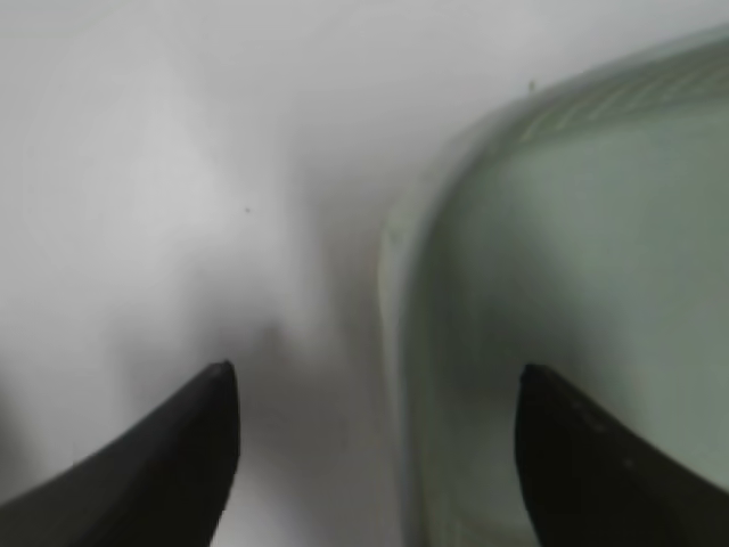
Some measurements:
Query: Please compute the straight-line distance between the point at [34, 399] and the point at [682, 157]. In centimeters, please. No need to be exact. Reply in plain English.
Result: Roughly 19 cm.
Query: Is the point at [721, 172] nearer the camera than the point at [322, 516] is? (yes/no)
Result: Yes
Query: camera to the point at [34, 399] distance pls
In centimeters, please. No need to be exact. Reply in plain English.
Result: The camera is 16 cm from the point at [34, 399].
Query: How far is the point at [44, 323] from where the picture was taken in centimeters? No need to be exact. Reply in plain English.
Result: Roughly 16 cm from the viewpoint.
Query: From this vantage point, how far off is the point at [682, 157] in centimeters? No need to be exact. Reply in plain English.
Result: Its depth is about 15 cm.
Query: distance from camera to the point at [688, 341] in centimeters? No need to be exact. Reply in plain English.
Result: 16 cm.
